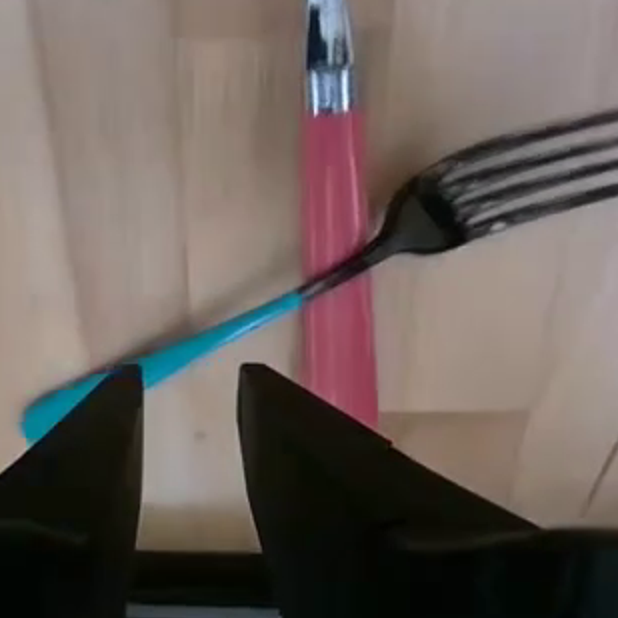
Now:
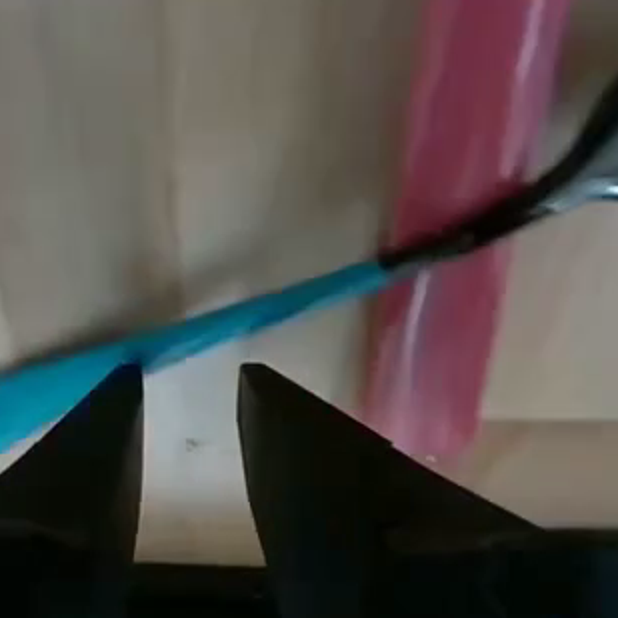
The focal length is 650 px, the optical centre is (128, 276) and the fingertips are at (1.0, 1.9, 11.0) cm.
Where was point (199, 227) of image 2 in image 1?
[200, 272]
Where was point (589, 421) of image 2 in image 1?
[448, 410]
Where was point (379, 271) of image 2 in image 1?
[302, 300]
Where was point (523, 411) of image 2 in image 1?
[403, 404]
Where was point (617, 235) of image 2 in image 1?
[435, 279]
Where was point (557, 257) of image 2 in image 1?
[405, 292]
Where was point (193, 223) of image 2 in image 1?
[196, 269]
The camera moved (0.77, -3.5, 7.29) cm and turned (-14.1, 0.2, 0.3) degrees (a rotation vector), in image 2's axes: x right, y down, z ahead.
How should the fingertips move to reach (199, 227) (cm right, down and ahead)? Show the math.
Match in image 1: (200, 272)
Lens distortion: small
With the camera's turn undone = (200, 272) rotated by (14.1, -0.2, -0.3) degrees = (200, 108)
Shift in y = 108 - 227 = -119 px
Pixels from centre = 108 - 276 = -168 px
Depth = (focal length · move down - pixels from centre · move ahead) / shift = (650 · (-3.5) - (-168) · 7.29) / (-119) = (-2275 - (-1224.72)) / (-119) = -1050.28 / (-119) = 8.8 cm
Right of the camera = (x - centre x) · depth / focal length = (199 - 128) · 8.8 / 650 = 1.0 cm
Down from the camera = (y - centre y) · depth / focal length = (227 - 276) · 8.8 / 650 = -0.7 cm
From the fingertips = (right, down, depth) - fingertips = (1.0, -0.7, 8.8) - (1.0, 1.9, 11.0) = (0.0, -2.6, -2.2) cm
Is that point where the fingertips would close? no
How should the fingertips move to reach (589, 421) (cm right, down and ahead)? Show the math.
Match in image 1: (448, 410)
Lens distortion: small
With the camera's turn undone = (448, 410) rotated by (14.1, -0.2, -0.3) degrees = (439, 246)
Shift in y = 246 - 421 = -175 px
Pixels from centre = 246 - 276 = -30 px
Depth = (focal length · move down - pixels from centre · move ahead) / shift = (650 · (-3.5) - (-30) · 7.29) / (-175) = (-2275 - (-218.7)) / (-175) = -2056.3 / (-175) = 11.8 cm
Right of the camera = (x - centre x) · depth / focal length = (589 - 128) · 11.8 / 650 = 8.4 cm
Down from the camera = (y - centre y) · depth / focal length = (421 - 276) · 11.8 / 650 = 2.6 cm
From the fingertips = (right, down, depth) - fingertips = (8.4, 2.6, 11.8) - (1.0, 1.9, 11.0) = (7.4, 0.7, 0.8) cm
Is that point where the fingertips would close? no
